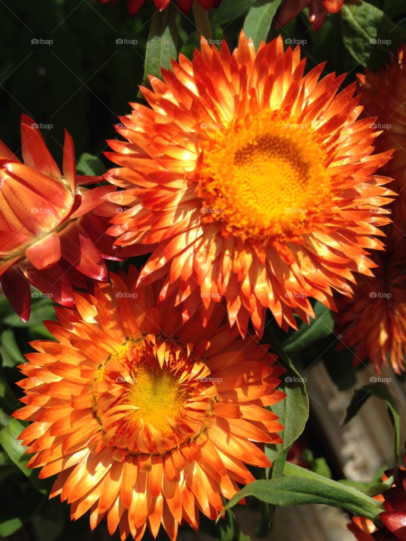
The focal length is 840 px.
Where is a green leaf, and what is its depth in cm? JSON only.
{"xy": [309, 493], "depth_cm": 16.3}
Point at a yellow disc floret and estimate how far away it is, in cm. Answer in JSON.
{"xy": [262, 177], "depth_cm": 16.4}
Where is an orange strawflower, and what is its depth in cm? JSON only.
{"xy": [249, 183], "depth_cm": 16.1}
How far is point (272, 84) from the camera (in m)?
0.15
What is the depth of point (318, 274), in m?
0.16
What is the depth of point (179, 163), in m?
0.15
